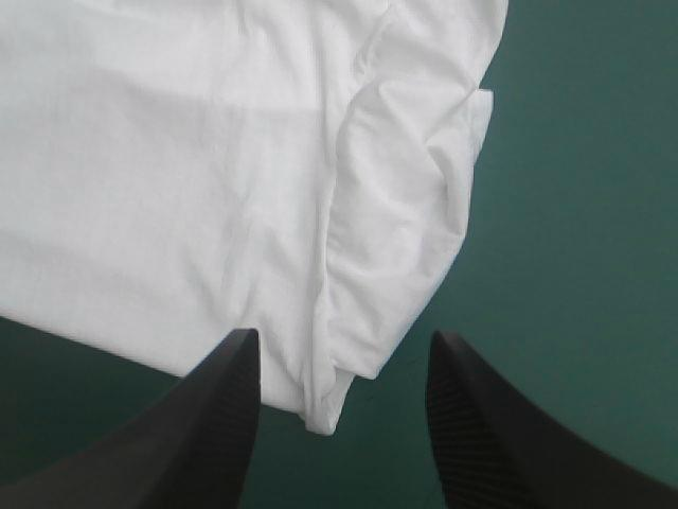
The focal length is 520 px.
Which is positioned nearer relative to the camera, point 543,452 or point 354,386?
point 543,452

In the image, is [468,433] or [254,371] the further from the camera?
[254,371]

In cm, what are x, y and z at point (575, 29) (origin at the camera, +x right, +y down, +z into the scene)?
(14.5, -12.2, 32.1)

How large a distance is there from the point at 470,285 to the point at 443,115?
10.5 cm

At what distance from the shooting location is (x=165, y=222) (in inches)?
12.91

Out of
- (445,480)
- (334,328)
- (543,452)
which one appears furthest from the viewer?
(334,328)

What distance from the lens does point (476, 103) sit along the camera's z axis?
0.321 meters

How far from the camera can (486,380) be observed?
9.5 centimetres

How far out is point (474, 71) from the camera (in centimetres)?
32.3

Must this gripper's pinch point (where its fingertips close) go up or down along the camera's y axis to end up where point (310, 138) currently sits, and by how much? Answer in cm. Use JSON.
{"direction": "up", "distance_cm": 8.9}

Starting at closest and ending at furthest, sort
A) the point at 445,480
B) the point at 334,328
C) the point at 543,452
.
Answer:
the point at 543,452
the point at 445,480
the point at 334,328

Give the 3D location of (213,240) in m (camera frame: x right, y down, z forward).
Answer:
(-0.077, 0.006, 0.325)

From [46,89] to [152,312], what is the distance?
0.159m

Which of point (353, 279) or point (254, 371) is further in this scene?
point (353, 279)

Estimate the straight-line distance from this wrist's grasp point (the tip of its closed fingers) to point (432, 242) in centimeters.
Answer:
19.2

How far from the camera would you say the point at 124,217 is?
0.330 m

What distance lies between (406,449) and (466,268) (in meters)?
0.112

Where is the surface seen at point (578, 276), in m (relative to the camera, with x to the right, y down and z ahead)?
(0.142, 0.027, 0.311)

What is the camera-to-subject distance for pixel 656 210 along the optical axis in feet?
1.021

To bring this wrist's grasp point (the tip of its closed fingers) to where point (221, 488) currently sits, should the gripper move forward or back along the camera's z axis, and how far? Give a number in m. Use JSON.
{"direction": "back", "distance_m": 0.031}

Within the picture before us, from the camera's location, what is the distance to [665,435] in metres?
0.301

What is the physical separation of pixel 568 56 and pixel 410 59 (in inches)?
3.74

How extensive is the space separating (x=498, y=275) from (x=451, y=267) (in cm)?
2.8

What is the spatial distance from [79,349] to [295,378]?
13.5cm

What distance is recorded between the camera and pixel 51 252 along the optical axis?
1.086 feet

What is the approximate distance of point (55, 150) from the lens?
1.101 ft

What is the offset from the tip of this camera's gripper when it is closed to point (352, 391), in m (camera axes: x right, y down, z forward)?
(0.007, 0.065, 0.193)
